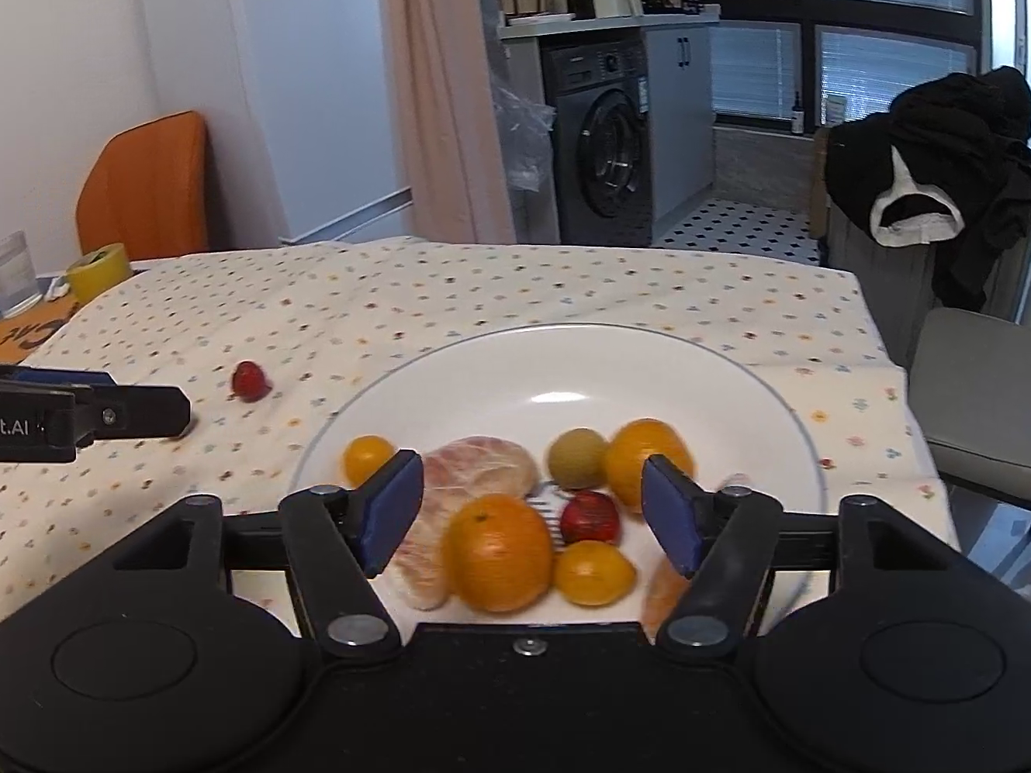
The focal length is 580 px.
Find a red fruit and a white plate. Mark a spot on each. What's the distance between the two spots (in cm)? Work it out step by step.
Red fruit: pixel (589, 517), depth ≈ 20.5 cm
White plate: pixel (669, 357), depth ≈ 27.0 cm
Difference across the image ≈ 7.1 cm
Depth difference = 27.0 − 20.5 = 6.5 cm
Distance = √(difference across the image² + depth difference²) = √(7.1² + 6.5²) = 9.6 cm
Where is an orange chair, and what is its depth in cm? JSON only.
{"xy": [145, 194], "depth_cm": 103.5}
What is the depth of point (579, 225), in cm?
179.3
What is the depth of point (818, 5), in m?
2.003
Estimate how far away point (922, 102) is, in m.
0.817
